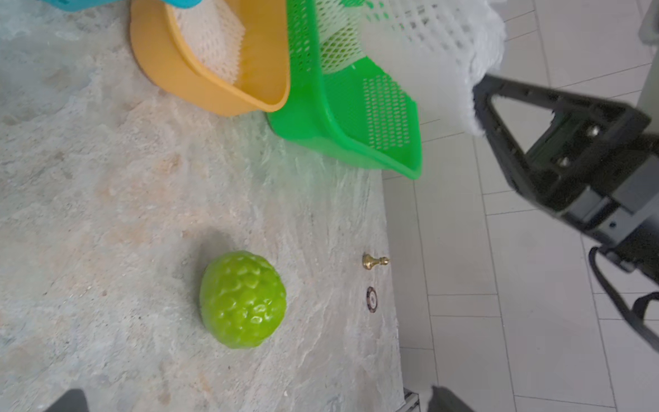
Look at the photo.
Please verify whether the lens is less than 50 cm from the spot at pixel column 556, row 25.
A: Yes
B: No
B

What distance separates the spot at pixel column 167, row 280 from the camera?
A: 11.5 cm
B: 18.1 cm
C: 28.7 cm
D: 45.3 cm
C

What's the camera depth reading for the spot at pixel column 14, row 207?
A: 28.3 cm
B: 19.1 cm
B

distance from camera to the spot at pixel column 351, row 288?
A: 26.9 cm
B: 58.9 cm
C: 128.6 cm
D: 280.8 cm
B

